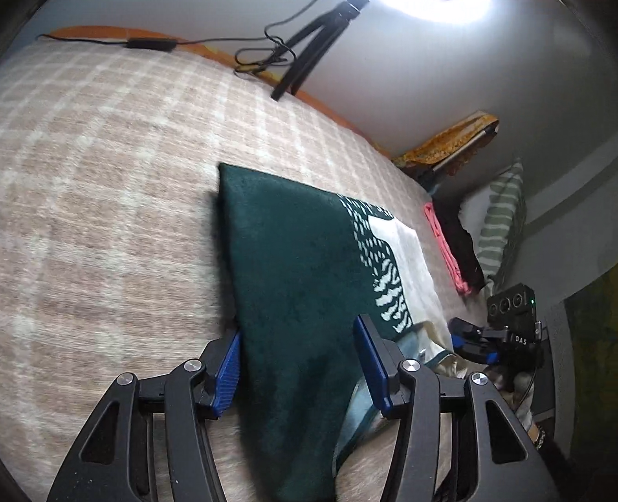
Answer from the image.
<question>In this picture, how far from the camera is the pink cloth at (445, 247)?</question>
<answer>Estimated at 17.5 in.</answer>
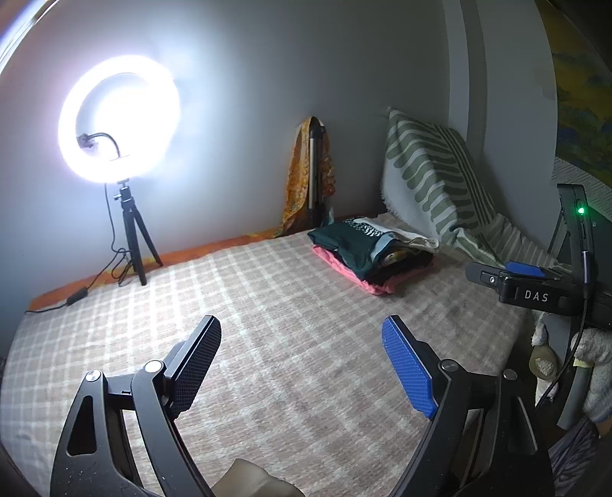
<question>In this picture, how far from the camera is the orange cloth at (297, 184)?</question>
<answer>Estimated at 24.1 in.</answer>
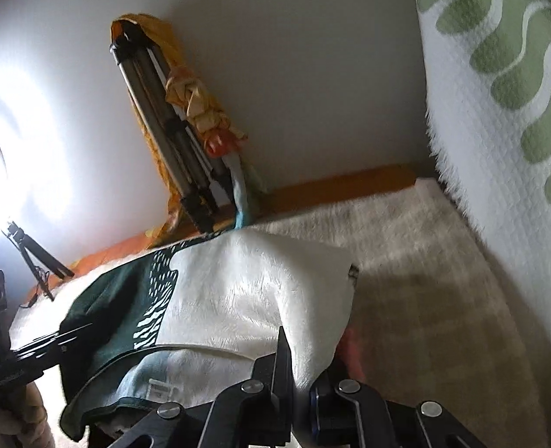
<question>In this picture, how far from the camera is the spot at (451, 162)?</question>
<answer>Estimated at 8.6 in.</answer>
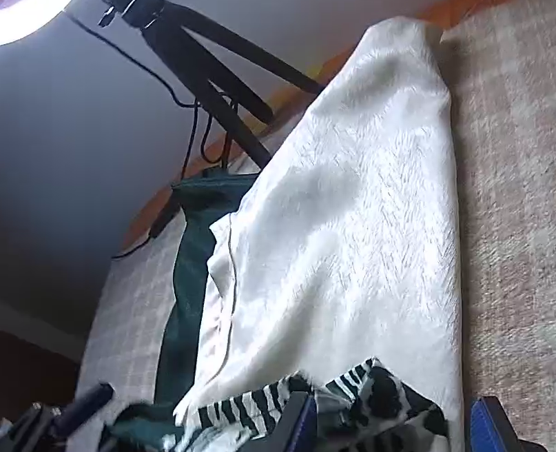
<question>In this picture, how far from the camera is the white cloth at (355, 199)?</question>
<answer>Estimated at 8.2 in.</answer>
